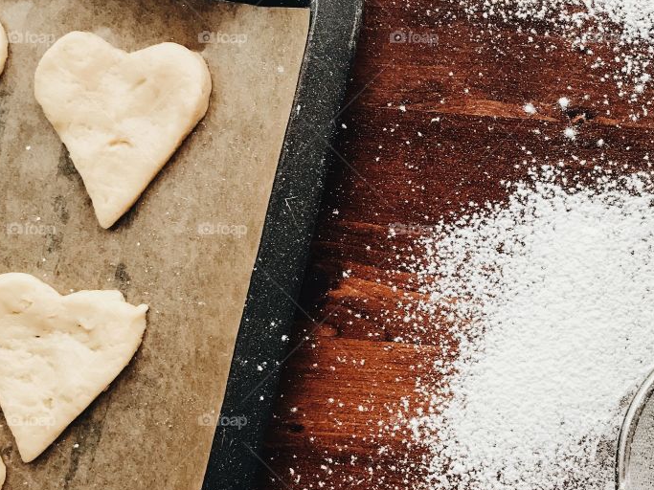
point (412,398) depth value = 39.3 cm
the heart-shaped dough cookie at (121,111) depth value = 39.5 cm
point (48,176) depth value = 39.4 cm
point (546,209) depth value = 39.7 cm
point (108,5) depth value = 40.0 cm
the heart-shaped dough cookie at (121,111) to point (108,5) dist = 4.3 cm
